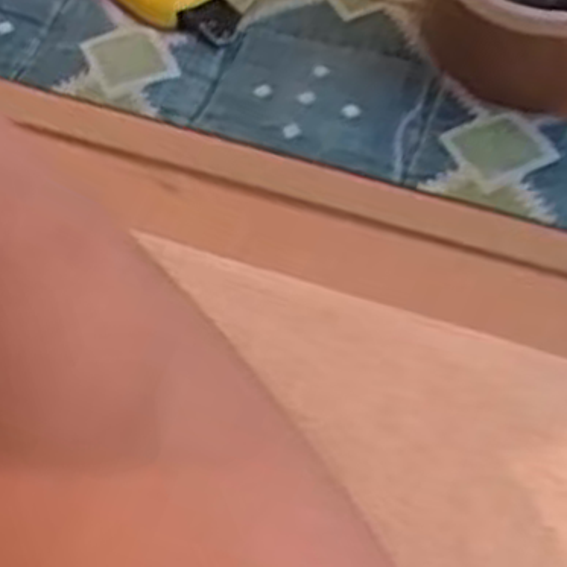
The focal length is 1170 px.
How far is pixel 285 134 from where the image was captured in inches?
17.21

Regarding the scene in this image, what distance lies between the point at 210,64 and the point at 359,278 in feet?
0.435

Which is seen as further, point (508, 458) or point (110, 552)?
point (508, 458)

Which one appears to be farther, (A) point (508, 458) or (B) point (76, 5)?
(B) point (76, 5)

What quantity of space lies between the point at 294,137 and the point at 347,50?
5.8cm

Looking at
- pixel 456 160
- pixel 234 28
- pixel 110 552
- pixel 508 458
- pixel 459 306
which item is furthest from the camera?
pixel 234 28

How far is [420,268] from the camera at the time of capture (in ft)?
1.256

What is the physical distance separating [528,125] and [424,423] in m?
0.144

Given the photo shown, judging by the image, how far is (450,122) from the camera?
0.441m

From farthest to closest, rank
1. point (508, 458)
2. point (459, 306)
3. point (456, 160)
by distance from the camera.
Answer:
point (456, 160), point (459, 306), point (508, 458)

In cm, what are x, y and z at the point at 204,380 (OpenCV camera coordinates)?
(-1.2, 1.5, 18.1)

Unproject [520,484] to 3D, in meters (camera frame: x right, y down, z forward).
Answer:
(0.068, 0.057, 0.333)

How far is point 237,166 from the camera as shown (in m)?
0.415

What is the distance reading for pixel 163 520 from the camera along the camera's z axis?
166 mm

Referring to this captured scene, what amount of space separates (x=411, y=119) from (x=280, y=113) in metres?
0.050

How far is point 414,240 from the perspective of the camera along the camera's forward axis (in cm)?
39.1

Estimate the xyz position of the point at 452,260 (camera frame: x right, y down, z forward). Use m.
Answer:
(0.055, -0.007, 0.384)

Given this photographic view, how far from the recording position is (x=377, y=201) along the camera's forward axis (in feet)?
1.316

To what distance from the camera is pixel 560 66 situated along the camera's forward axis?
1.376ft

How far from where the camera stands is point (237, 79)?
459 mm

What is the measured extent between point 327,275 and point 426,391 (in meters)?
0.055

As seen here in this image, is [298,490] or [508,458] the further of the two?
[508,458]

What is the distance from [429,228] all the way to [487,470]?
0.094 meters
